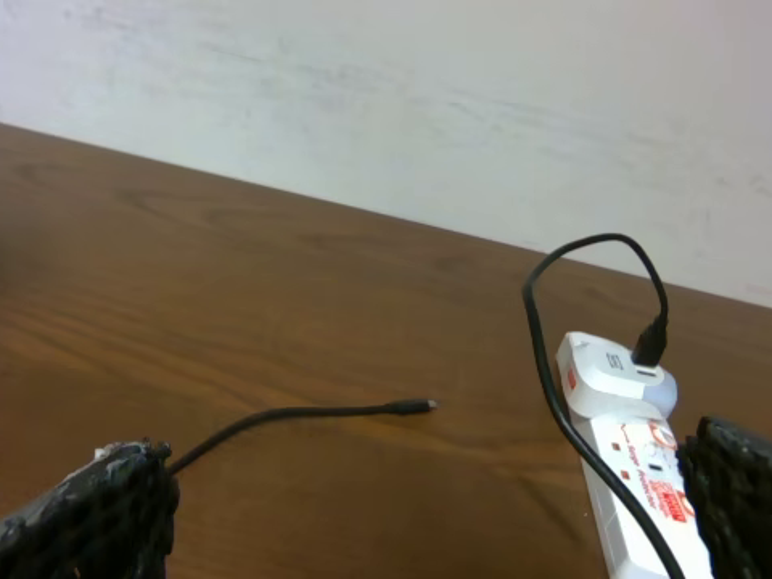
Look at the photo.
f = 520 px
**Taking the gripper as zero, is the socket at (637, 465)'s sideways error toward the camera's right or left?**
Right

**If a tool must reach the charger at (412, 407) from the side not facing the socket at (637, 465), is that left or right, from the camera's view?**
Left

